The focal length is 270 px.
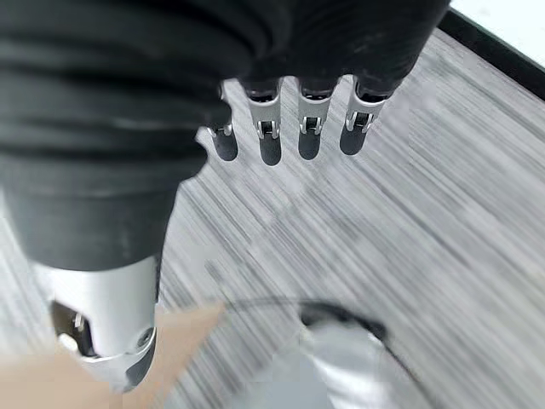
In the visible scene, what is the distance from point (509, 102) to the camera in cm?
57.3

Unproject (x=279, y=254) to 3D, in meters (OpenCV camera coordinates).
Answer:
(0.050, 0.091, 0.647)

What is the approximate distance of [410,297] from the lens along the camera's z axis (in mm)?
567

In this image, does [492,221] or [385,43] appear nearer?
[385,43]

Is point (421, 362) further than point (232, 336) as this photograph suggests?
No

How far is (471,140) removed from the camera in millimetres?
581

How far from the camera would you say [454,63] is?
1.997 feet

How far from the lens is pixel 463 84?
59.8cm

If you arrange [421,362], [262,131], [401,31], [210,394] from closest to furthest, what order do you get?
[401,31] → [262,131] → [421,362] → [210,394]

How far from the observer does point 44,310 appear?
2.563 ft

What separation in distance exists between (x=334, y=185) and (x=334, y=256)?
6.57 inches

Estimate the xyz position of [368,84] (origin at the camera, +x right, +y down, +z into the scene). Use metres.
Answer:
(0.038, -0.045, 0.093)

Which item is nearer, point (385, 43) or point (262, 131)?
point (385, 43)

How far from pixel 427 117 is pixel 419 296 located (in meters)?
0.397

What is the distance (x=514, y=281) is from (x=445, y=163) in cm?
27.4

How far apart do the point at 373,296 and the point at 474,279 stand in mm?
200

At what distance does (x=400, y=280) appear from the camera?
1.890ft

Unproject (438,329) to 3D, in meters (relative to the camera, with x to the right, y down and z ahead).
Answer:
(0.366, 0.230, 0.547)

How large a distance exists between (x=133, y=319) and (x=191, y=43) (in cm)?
6.2

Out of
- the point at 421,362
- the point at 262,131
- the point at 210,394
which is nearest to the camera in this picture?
the point at 262,131

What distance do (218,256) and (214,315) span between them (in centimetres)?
14.2

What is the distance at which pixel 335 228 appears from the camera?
2.046 feet

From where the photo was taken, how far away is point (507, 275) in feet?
1.755
